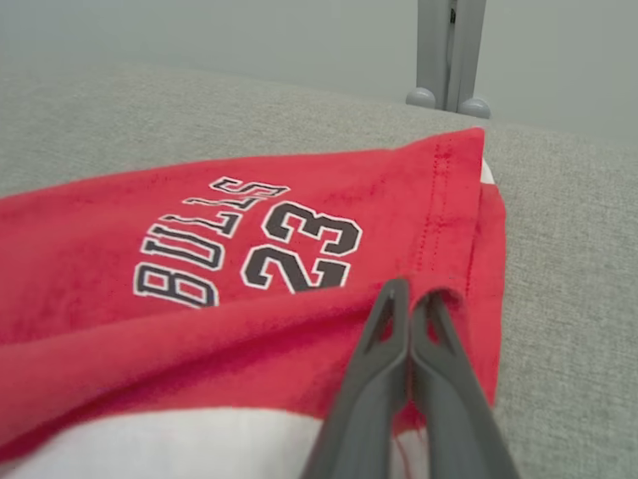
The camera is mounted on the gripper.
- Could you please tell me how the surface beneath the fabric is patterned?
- Fine grey speckles
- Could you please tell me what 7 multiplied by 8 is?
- Seven multiplied by eight is 56.
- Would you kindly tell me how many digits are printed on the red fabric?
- There are two digits printed on the red fabric.
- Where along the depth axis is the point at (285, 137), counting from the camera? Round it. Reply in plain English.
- The picture puts the point at (285, 137) at a depth of 22 cm.
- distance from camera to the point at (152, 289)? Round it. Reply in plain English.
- Relative to the camera, the point at (152, 289) sits at a depth of 13 cm.
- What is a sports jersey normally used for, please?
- Wearing for sport or supporting a team
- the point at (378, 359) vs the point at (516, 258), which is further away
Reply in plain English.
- Of the two, the point at (378, 359) and the point at (516, 258), the farther is the point at (516, 258).
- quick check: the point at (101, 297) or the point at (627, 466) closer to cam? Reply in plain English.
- Between the point at (627, 466) and the point at (101, 297), the nearer to the camera turns out to be the point at (627, 466).
